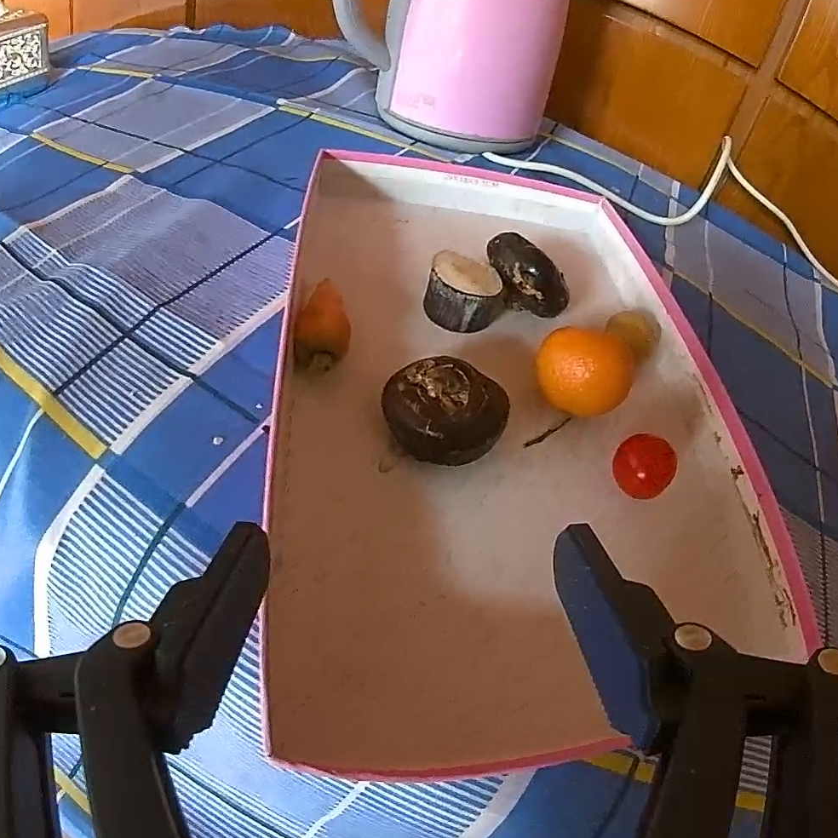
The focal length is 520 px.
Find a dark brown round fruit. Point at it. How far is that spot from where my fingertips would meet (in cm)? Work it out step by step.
Where the fingertips would meet: at (409, 527), depth ≈ 13.1 cm
Dark brown round fruit: at (444, 410), depth ≈ 17.5 cm
Ahead = object depth - fingertip depth = 17.5 - 13.1 = 4.4 cm
Right of the fingertips ≈ 1.2 cm
Down from the fingertips ≈ -2.8 cm
Straight-line distance = √(ahead² + right² + down²) = √(4.4² + 1.2² + (-2.8)²) = 5.4 cm
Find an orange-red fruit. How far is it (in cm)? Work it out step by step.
Location: (323, 326)
Opposite edges: (294, 324), (351, 324)
Size in pixels = 351 - 294 = 57 px
True size ≈ 2.2 cm
Depth = focal length × true size / size in pixels = 520 × 2.2 / 57 = 20.1 cm
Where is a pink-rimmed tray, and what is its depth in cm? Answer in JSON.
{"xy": [457, 607], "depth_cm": 15.4}
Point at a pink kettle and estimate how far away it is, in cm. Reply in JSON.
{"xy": [466, 11], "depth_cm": 30.3}
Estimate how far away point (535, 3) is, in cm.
30.0
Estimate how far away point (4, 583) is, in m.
0.15
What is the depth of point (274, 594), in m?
0.15
